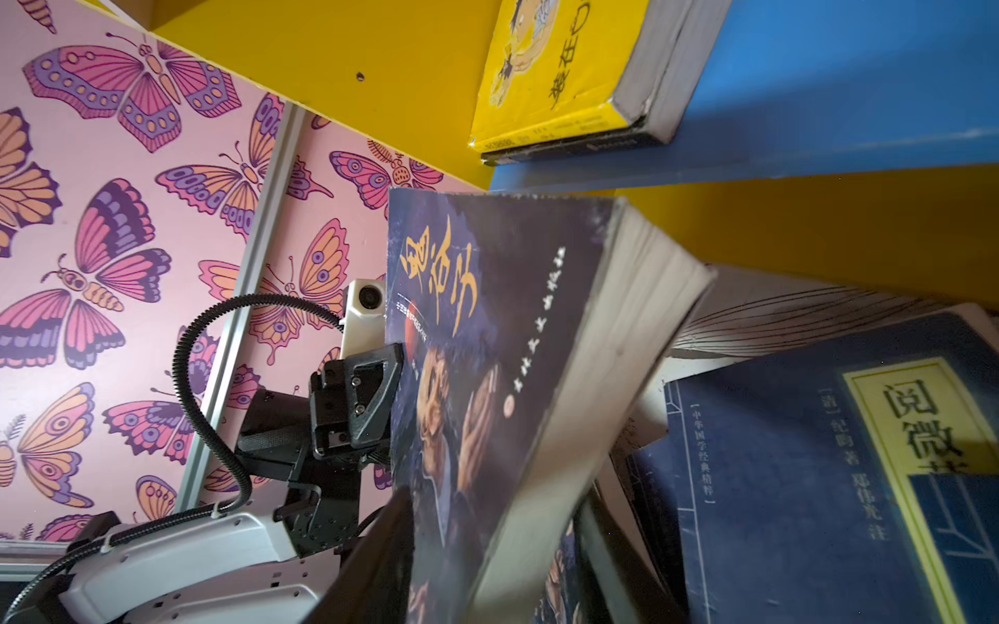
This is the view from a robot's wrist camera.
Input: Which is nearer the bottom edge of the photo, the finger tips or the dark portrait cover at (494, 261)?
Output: The finger tips
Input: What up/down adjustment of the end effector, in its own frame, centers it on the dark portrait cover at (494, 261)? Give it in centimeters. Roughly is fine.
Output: Up: 5 cm
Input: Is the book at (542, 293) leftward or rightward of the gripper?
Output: Right
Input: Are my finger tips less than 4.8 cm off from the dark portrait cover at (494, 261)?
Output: No
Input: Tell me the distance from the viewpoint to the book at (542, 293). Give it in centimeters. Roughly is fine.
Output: 8 cm
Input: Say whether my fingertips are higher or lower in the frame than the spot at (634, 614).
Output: Higher
